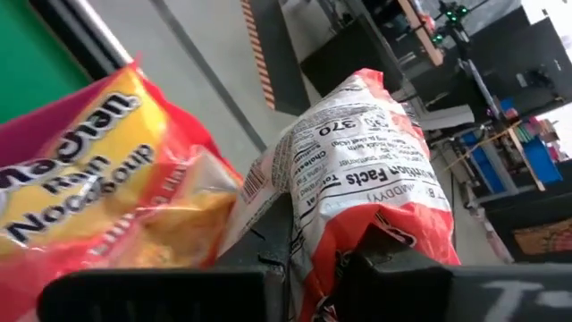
Query: Which of the spot at x=259, y=92 and the packet @ x=357, y=170 is at the front, depth-wise? Return JSON.
Result: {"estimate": "packet @ x=357, y=170"}
Query: Which of the spot at x=516, y=83 and the spot at x=306, y=236 is at the front, depth-wise? Return JSON.
Result: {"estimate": "spot at x=306, y=236"}
Query: Which of the spot at x=180, y=52 and the spot at x=357, y=206 is at the front, depth-wise? Return JSON.
Result: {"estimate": "spot at x=357, y=206"}
